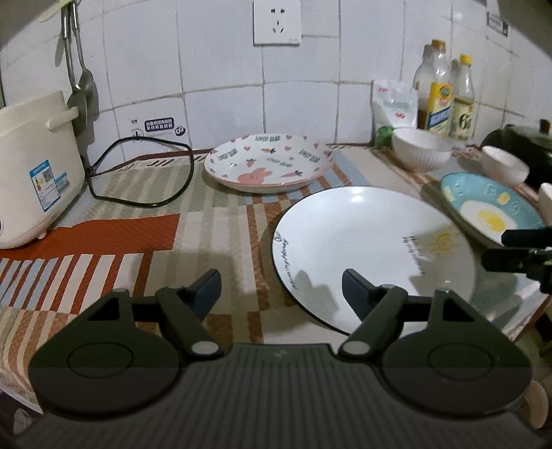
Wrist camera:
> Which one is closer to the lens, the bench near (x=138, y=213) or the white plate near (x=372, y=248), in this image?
the white plate
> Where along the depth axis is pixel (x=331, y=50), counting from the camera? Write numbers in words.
four hundred twenty millimetres
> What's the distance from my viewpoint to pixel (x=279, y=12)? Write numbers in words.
three hundred sixty-one millimetres
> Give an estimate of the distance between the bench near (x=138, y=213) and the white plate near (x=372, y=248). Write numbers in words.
three hundred seven millimetres
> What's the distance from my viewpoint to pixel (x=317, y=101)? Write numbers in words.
four hundred eighty millimetres
